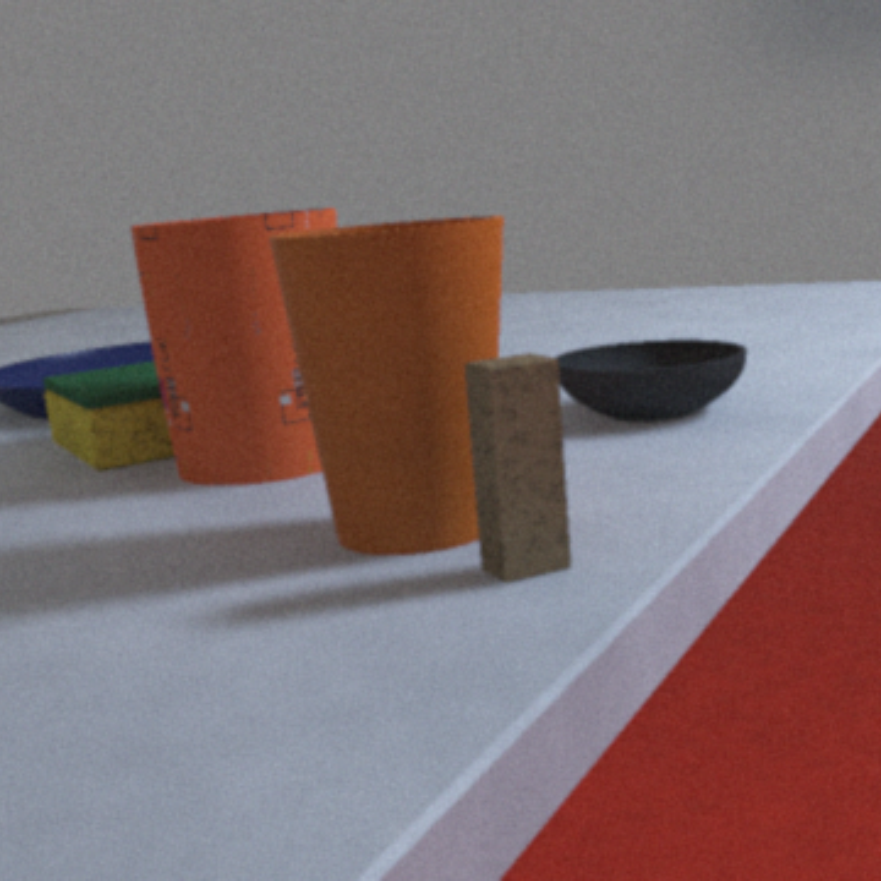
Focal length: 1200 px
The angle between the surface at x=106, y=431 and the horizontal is 90°.
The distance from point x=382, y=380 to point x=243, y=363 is 13.4 cm.
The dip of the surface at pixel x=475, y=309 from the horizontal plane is 84°.
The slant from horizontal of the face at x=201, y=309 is 87°.
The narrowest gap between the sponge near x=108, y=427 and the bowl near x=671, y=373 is 16.1 cm.
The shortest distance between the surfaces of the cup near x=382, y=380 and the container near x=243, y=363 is 6.3 cm.
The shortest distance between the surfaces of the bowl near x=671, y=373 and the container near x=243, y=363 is 9.9 cm.
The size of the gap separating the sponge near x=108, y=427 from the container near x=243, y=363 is 0.8 cm.
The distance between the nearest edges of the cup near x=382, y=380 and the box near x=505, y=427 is 1.9 cm.
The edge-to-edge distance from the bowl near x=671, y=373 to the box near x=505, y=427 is 17.2 cm.
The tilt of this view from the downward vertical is 78°.
